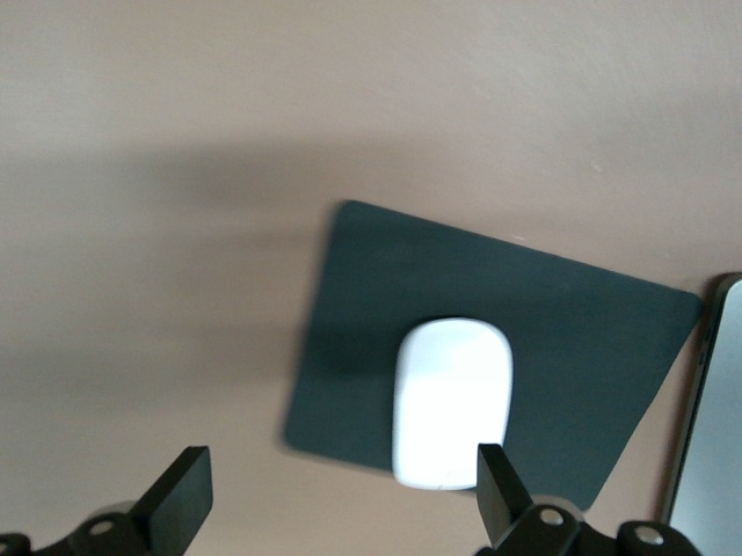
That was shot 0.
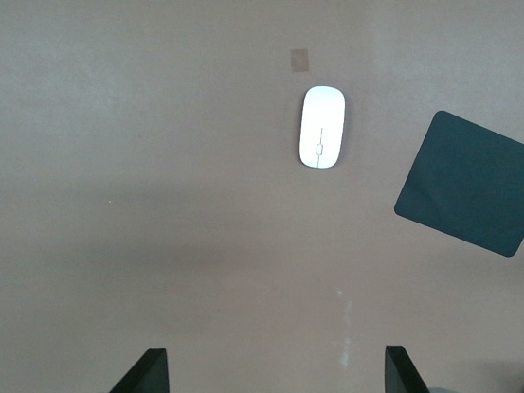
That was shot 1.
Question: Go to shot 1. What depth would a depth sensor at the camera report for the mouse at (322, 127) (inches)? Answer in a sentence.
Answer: The depth is 20.0 inches.

